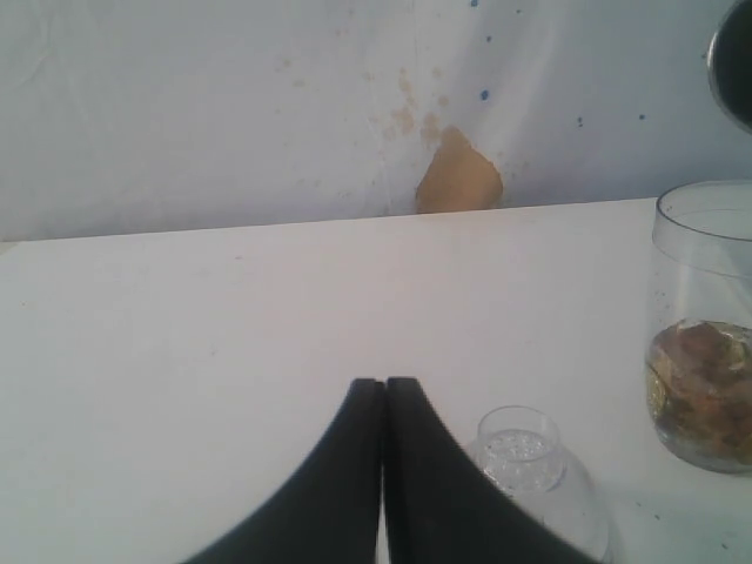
Q1. Tell me the width of the tan stain located at (458, 176) in the real world. In millimetres, please.
A1. 81

Q2. Compare the depth of the tan stain located at (458, 176) and the cap located at (531, 464); which is closer to the camera?
A2. cap

